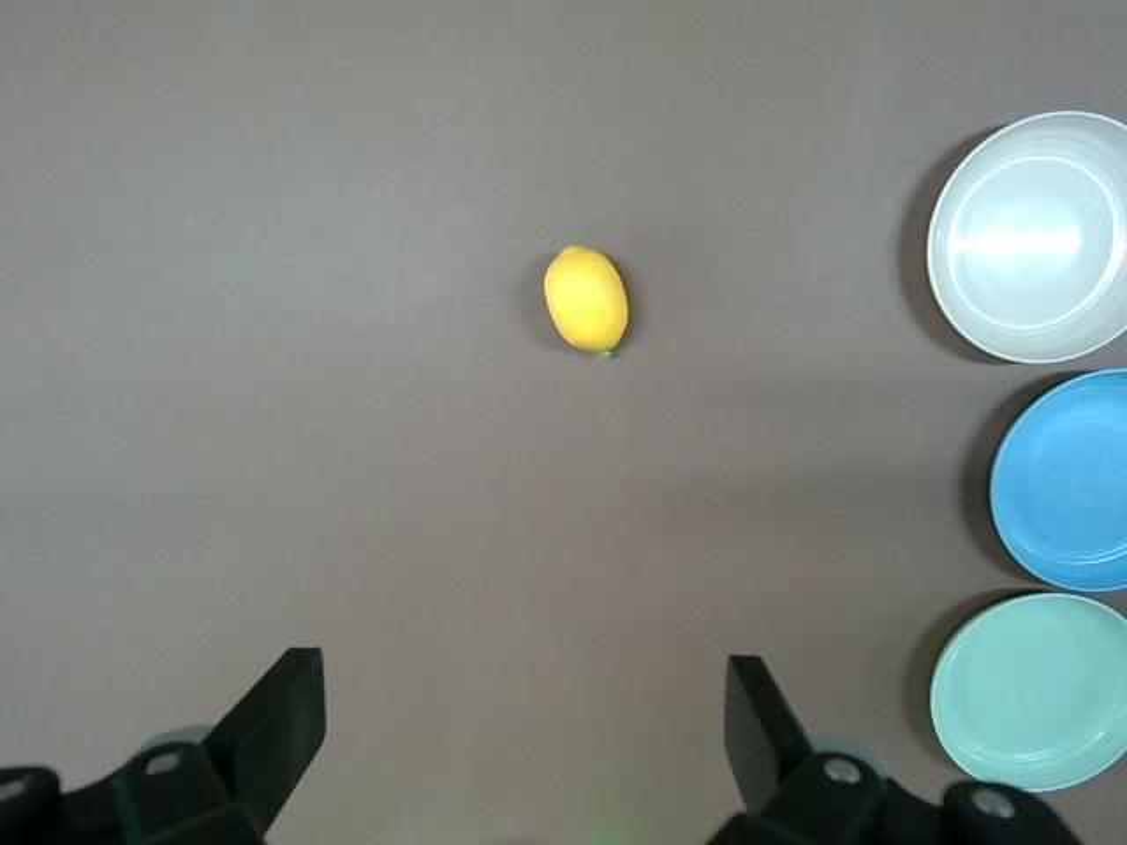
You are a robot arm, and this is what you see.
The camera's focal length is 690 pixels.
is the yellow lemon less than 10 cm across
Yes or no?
Yes.
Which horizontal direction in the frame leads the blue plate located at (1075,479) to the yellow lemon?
left
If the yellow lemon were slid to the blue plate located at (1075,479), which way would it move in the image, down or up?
down
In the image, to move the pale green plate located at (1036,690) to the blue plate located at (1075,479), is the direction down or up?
up
